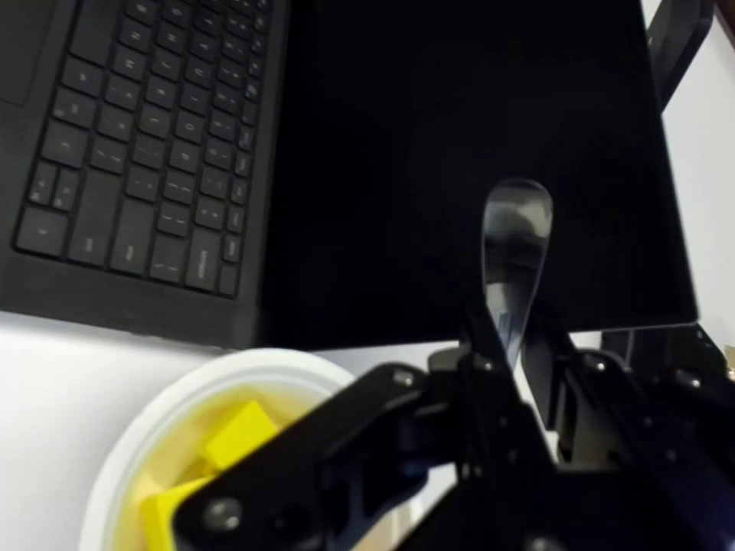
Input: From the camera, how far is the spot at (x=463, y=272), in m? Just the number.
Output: 0.283
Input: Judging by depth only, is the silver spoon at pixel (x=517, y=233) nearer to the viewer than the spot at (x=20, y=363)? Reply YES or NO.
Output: YES
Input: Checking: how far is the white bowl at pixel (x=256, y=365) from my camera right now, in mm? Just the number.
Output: 278
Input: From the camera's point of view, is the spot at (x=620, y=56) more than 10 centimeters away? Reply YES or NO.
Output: YES
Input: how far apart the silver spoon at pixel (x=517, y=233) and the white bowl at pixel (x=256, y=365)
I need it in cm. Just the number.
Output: 16.1
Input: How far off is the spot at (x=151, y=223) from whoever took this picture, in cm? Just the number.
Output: 30.0
